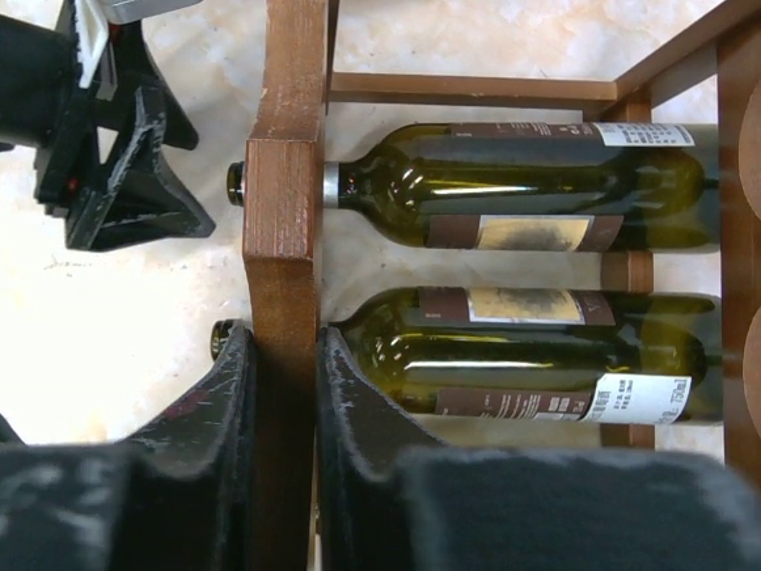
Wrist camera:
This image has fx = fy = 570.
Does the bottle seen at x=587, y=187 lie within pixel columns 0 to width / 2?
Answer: No.
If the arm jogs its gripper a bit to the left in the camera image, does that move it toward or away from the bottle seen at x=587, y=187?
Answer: Away from.
